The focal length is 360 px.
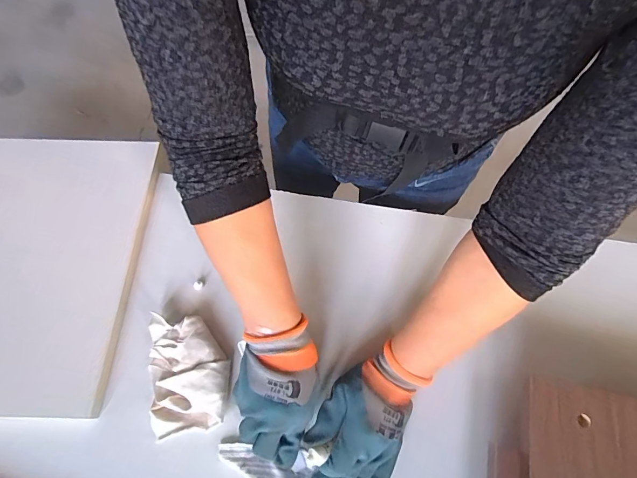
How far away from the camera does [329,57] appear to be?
245mm

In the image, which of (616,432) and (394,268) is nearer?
(616,432)

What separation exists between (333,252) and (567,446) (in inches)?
13.25

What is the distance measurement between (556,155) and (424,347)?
22.0 centimetres

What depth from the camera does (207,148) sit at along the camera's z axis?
0.308 m

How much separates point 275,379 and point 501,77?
0.327m

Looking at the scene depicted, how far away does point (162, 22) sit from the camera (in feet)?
0.738

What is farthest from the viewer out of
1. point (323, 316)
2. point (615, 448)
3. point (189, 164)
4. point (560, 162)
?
point (323, 316)

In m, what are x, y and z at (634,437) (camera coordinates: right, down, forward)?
(0.306, 0.193, 0.348)

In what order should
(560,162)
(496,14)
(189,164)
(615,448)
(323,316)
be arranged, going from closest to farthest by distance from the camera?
(496,14)
(560,162)
(189,164)
(615,448)
(323,316)

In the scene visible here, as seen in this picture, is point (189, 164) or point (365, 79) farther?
point (189, 164)

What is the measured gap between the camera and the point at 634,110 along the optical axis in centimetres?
18.5

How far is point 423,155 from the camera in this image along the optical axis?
398mm

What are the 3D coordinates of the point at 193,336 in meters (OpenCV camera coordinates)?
(-0.154, 0.121, 0.443)

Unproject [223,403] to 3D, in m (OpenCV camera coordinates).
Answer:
(-0.112, 0.194, 0.422)

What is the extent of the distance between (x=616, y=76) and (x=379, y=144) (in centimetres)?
22.7

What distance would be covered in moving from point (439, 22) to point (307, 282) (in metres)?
0.366

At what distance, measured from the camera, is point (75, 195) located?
1161 mm

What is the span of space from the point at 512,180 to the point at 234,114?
0.233 m

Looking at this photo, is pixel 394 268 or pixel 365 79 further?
pixel 394 268

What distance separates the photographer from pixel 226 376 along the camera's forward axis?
1.450 ft

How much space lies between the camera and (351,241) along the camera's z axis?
0.537 meters

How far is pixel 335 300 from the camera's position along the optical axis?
496 millimetres
